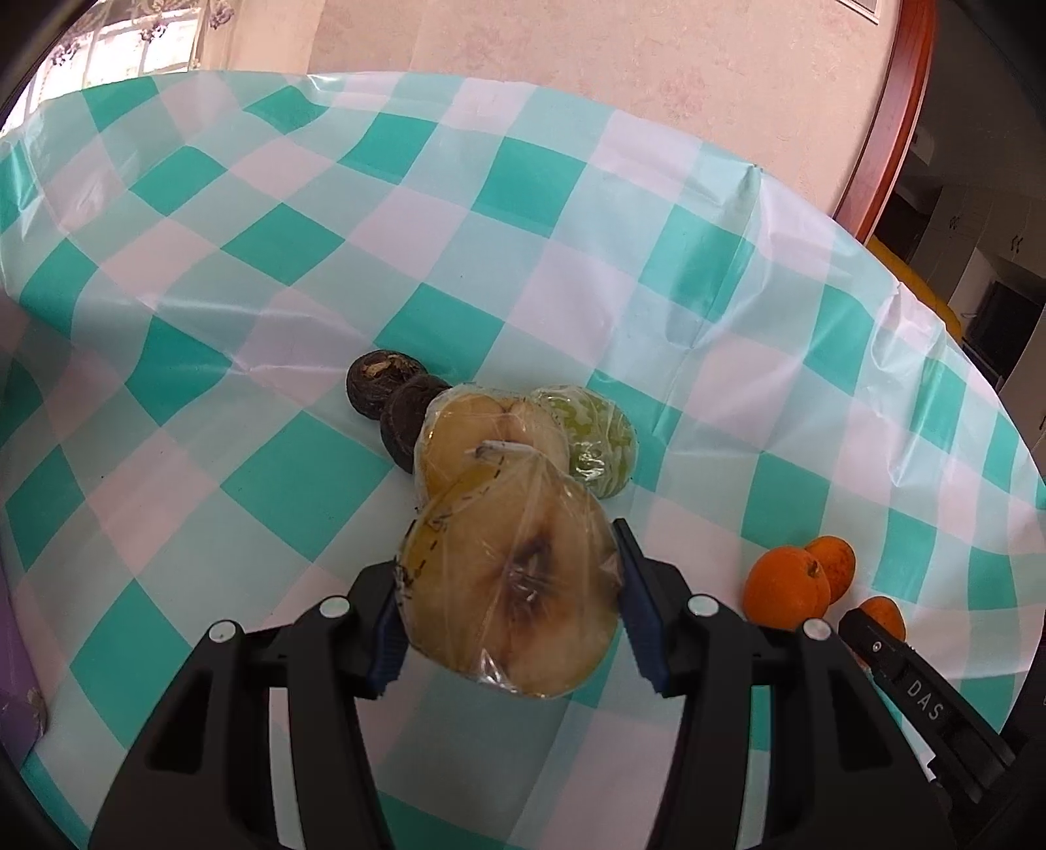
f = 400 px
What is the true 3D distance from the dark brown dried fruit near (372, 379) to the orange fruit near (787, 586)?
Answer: 20.9 centimetres
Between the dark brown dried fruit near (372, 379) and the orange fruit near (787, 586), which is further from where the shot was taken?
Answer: the dark brown dried fruit
